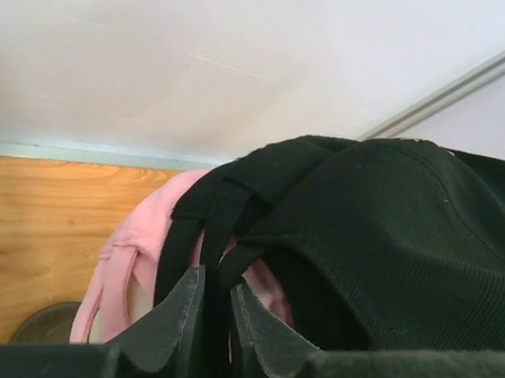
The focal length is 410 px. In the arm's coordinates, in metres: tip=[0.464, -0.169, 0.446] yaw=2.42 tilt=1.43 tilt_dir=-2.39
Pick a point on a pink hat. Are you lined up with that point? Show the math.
Pink hat: pixel (121, 290)
Where the gripper would land if lowered vertically: (215, 279)
Gap right in the image ~ -0.017 m
Gap up in the image ~ 0.007 m, ignoring height (the point only appears below the landing spot because of the viewpoint)
Image right, in the arm's axes = (cos(yaw), sin(yaw)) = (cos(2.42), sin(2.42)) = (-0.751, 0.661)
Image up, in the arm's axes = (-sin(yaw), cos(yaw)) = (-0.661, -0.751)
Move = gap right * image right + gap up * image up = -0.017 * (-0.751, 0.661) + 0.007 * (-0.661, -0.751) = (0.008, -0.016) m
Target = tip + move = (0.464, -0.169) + (0.008, -0.016) = (0.472, -0.185) m
Distance to move = sqrt(0.008**2 + (-0.016)**2) = 0.018 m
Lined up (within 0.02 m)? 0.018 < 0.02, so yes
